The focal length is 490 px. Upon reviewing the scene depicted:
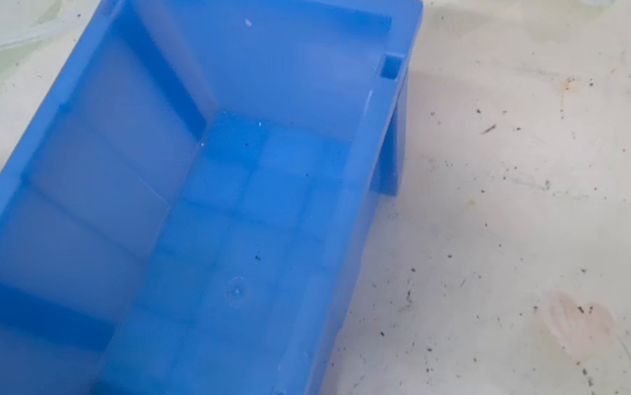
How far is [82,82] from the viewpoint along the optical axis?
0.780 feet

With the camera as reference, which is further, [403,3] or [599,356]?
[599,356]

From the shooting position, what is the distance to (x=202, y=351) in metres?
0.288

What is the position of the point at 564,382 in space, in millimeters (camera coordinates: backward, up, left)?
(-252, -93, -134)

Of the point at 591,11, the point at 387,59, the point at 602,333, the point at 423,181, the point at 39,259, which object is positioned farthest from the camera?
the point at 591,11

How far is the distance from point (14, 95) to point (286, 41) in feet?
0.807

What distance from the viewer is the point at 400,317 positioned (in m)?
0.280

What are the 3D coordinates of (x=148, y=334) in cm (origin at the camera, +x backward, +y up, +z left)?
(-29.7, -7.7, 9.8)

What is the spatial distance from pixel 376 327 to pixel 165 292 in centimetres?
13.0

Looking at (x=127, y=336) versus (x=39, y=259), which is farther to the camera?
(x=127, y=336)

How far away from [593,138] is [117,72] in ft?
0.922

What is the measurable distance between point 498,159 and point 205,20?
191mm

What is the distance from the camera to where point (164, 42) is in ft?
0.926

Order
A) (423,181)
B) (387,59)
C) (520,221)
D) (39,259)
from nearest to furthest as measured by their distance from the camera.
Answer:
(387,59) → (39,259) → (520,221) → (423,181)

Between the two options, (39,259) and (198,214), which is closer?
(39,259)

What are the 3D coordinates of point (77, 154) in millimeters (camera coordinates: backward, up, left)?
(-245, 19, 113)

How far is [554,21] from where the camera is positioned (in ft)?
1.115

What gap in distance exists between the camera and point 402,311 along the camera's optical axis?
11.06 inches

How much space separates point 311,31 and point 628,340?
0.228 meters

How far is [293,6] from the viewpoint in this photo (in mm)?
236

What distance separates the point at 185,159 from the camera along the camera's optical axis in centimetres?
32.8

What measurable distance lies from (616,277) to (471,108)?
0.131m

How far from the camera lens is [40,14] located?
41.8 centimetres
